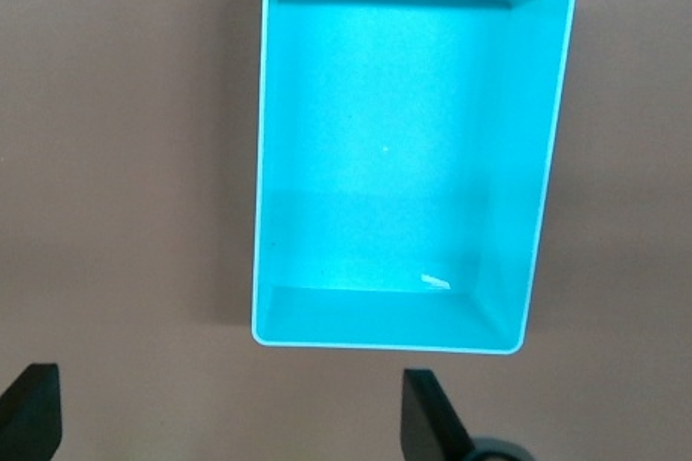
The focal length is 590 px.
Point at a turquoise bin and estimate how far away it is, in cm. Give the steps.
Pixel: (413, 85)
Endpoints: (258, 154), (549, 167)
Size in pixels = √((549 − 258)² + (167 − 154)²) = 291 px
Physical size ≈ 26.7 cm
Depth = focal length × physical size ÷ size in pixels = 590 × 26.7 ÷ 291 = 54.1 cm
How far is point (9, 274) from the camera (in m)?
0.62
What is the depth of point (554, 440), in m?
0.66
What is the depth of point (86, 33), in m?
0.57
